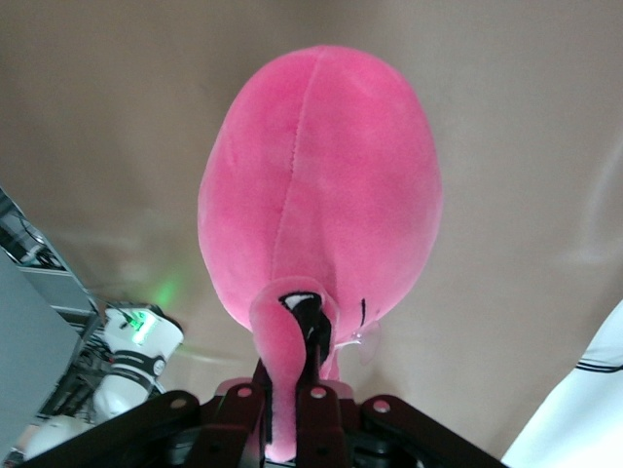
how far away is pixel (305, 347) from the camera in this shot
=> approximately 0.143 meters
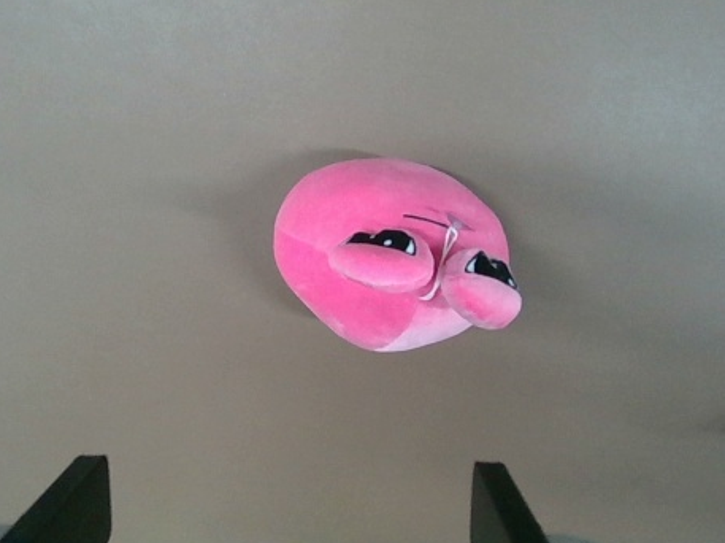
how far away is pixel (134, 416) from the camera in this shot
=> approximately 0.605 meters
